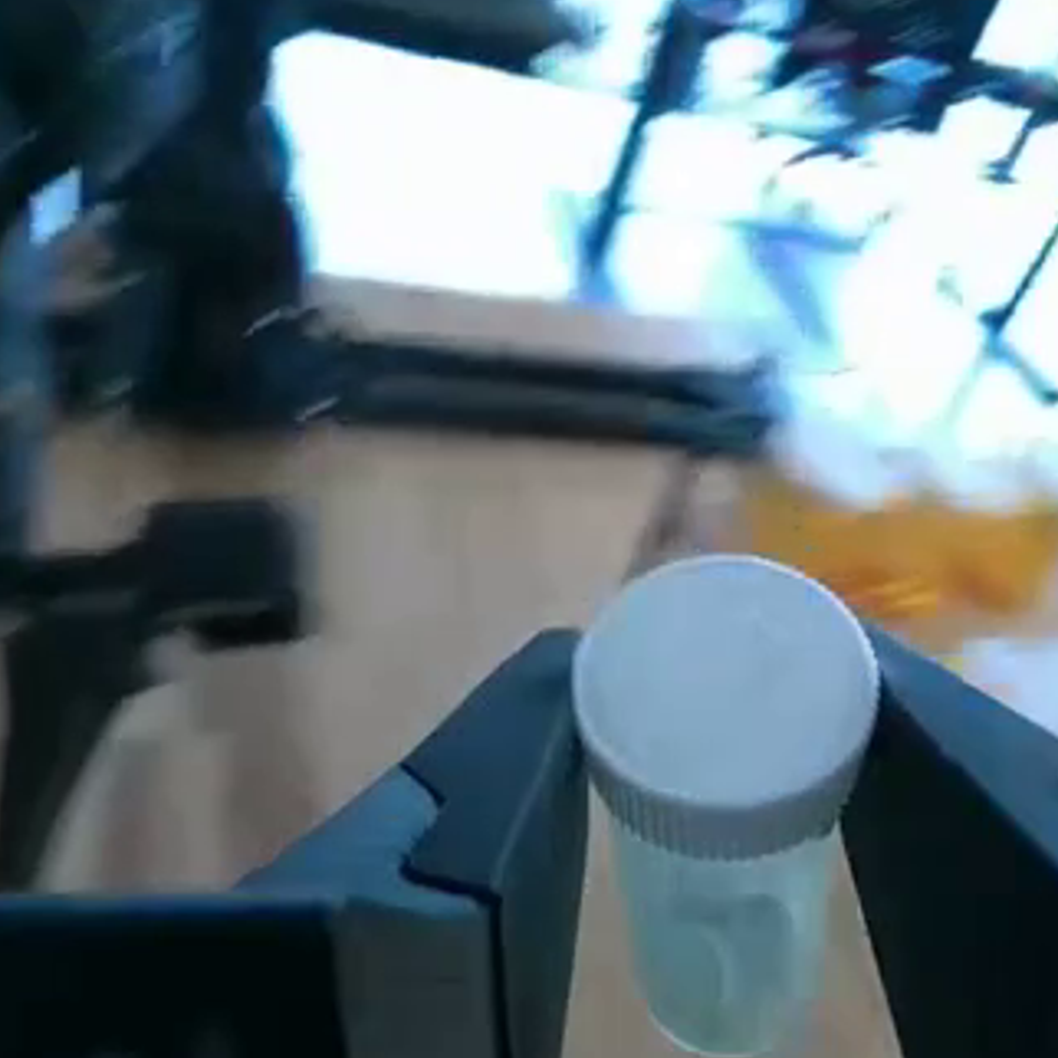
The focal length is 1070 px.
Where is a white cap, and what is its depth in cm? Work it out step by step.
Location: (721, 662)
Opposite edges: (576, 706), (875, 706)
Apparent size = 875 − 576 = 299 px
Physical size ≈ 2.4 cm
Depth = focal length × physical size ÷ apparent size = 1070 × 2.4 ÷ 299 = 8.6 cm
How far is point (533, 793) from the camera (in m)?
0.07
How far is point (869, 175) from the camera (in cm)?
376.0
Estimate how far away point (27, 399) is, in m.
0.22
